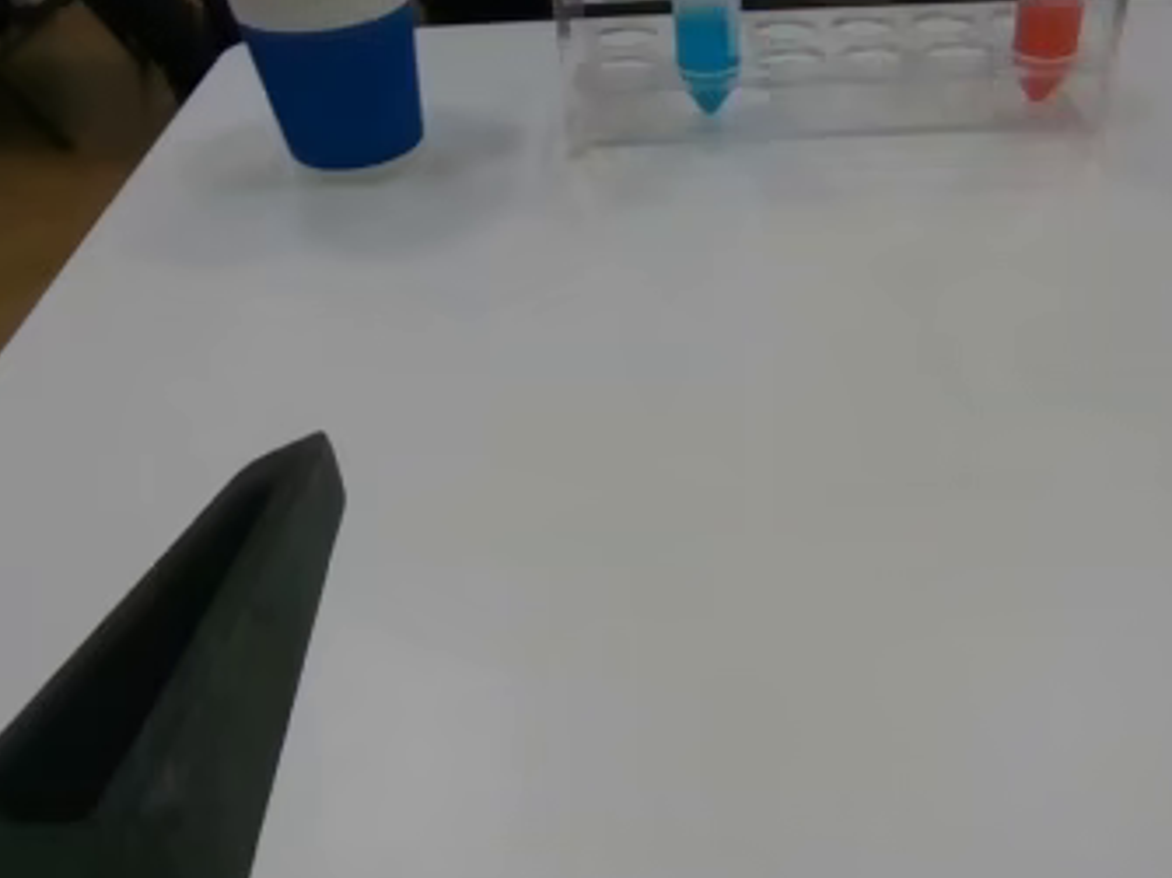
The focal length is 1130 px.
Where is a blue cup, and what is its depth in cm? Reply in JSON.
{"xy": [330, 89], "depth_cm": 44.8}
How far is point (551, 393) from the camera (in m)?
0.368
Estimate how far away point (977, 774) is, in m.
0.258
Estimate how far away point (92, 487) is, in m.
0.340
